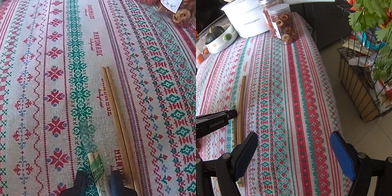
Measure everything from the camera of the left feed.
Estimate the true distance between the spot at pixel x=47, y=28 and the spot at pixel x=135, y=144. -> About 179 millimeters
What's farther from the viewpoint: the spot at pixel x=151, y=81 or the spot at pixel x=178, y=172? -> The spot at pixel x=151, y=81
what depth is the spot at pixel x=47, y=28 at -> About 199 millimeters
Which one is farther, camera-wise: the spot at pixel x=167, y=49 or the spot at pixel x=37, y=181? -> The spot at pixel x=167, y=49
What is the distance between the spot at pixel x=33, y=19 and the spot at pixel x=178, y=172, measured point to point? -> About 262 millimeters
